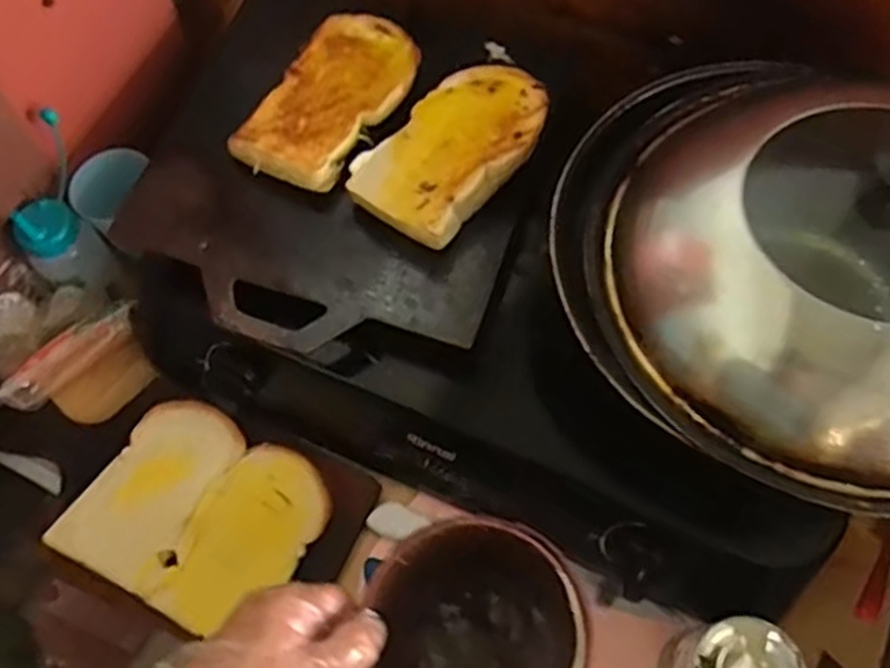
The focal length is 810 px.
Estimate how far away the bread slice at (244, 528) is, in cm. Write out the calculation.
Edges: (306, 459), (177, 624)
Actual span ≈ 16.6 cm
Apparent span = √((306 - 177)² + (624 - 459)²) = 209 px
Depth = focal length × actual span / apparent span = 810 × 16.6 / 209 = 64.3 cm
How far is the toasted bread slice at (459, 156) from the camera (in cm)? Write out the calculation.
Edges: (524, 70), (382, 221)
Actual span ≈ 15.5 cm
Apparent span = √((524 - 382)² + (221 - 70)²) = 207 px
Depth = focal length × actual span / apparent span = 810 × 15.5 / 207 = 60.7 cm
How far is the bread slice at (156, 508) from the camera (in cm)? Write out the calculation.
Edges: (218, 410), (85, 568)
Actual span ≈ 16.6 cm
Apparent span = √((218 - 85)² + (568 - 410)²) = 207 px
Depth = focal length × actual span / apparent span = 810 × 16.6 / 207 = 65.0 cm
